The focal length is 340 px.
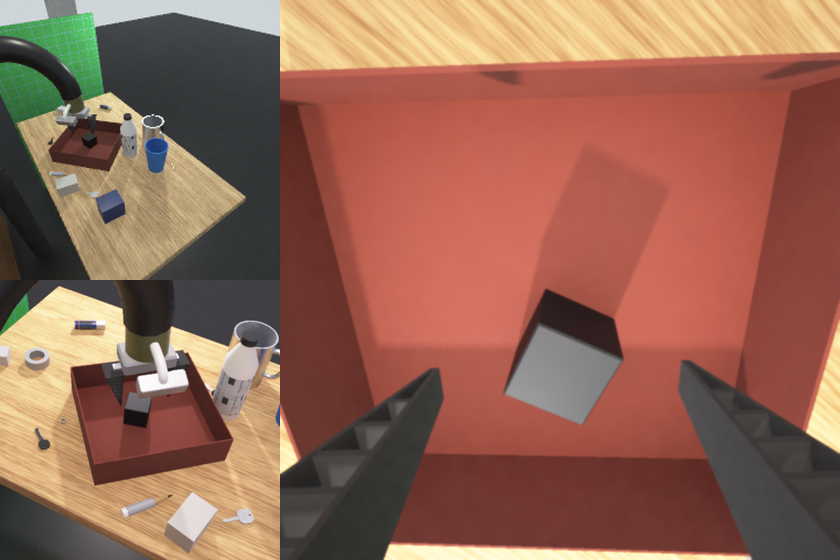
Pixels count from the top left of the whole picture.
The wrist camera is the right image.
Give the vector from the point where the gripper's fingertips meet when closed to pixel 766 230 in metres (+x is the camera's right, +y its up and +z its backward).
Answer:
(0.108, 0.060, -0.063)

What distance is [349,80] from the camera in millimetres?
117

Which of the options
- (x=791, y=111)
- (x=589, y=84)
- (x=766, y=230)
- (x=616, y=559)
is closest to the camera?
(x=589, y=84)

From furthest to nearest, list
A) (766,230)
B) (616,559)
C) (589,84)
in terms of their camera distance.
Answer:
1. (616,559)
2. (766,230)
3. (589,84)

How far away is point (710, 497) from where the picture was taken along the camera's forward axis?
211mm

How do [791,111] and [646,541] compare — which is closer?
[791,111]

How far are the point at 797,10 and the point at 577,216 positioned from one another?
13.1 cm

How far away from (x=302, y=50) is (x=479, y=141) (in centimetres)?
9.2

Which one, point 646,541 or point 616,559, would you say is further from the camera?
point 616,559

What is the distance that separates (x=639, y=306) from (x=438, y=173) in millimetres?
132

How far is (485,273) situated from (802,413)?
0.17 meters

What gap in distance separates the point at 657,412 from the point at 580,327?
0.10m

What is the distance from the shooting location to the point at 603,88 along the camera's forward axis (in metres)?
0.14

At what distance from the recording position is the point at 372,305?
0.21 m

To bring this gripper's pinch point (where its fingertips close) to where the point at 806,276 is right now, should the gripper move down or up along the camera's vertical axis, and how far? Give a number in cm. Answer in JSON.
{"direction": "up", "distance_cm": 3.5}

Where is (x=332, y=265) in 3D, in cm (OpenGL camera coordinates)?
(-12.8, 0.8, -19.4)

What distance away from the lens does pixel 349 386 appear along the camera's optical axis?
20.8 centimetres

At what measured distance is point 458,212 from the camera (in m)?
0.18

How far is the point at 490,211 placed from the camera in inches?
7.25

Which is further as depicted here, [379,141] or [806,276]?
[379,141]

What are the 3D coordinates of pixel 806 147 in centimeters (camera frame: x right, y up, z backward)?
(10.6, 5.7, -14.8)

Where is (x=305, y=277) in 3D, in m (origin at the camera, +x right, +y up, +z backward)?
(-0.129, 0.001, -0.174)

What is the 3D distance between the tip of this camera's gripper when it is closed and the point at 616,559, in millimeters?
261

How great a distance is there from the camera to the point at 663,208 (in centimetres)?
18.0

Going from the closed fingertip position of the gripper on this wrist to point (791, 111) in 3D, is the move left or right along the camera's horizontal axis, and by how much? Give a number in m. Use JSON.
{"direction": "right", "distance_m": 0.106}

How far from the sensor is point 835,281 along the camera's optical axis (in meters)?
0.13

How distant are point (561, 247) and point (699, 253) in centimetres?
7.5
